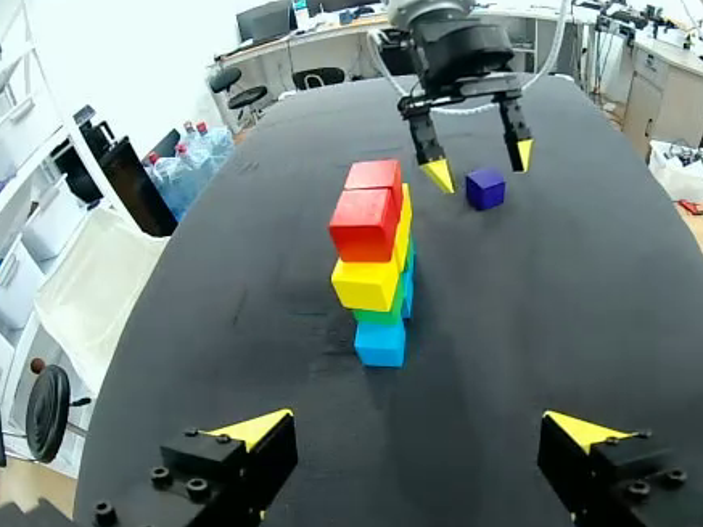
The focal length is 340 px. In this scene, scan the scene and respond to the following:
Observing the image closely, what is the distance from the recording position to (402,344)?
24.1 centimetres

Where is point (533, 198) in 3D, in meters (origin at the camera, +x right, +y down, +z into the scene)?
(0.196, -0.076, 0.330)

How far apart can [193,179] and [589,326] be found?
1964 mm

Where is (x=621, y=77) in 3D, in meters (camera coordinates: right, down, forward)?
(1.747, -1.372, 1.513)

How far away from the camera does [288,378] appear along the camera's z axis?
259 millimetres

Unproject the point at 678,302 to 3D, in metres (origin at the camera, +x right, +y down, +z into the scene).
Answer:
(0.292, 0.029, 0.199)

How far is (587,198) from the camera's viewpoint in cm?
31.2

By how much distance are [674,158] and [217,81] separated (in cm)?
307.4

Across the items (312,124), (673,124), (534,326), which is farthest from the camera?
(673,124)

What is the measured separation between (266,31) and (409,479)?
3.333m

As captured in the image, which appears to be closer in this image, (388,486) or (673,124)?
(388,486)

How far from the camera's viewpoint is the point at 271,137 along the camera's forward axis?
60.2 centimetres

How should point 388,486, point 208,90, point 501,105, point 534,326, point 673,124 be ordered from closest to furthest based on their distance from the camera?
point 388,486, point 534,326, point 501,105, point 673,124, point 208,90

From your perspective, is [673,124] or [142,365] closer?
[142,365]

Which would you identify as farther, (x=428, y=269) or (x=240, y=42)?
(x=240, y=42)

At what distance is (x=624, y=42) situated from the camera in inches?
49.02

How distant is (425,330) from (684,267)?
0.282m

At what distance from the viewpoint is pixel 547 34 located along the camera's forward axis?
195.8cm

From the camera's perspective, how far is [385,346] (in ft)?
0.738

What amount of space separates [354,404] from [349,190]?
0.148 meters

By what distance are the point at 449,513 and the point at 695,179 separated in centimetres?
205.3

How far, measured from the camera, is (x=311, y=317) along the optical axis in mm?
294

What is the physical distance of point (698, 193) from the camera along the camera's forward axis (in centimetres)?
109.2
